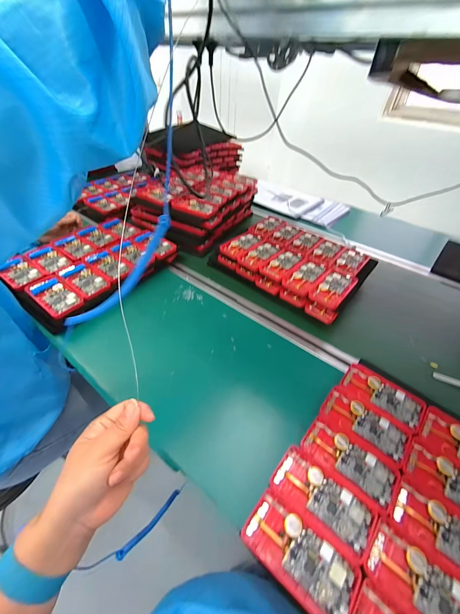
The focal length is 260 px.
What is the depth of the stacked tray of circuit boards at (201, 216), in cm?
85.0
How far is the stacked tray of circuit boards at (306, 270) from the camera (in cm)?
66.6
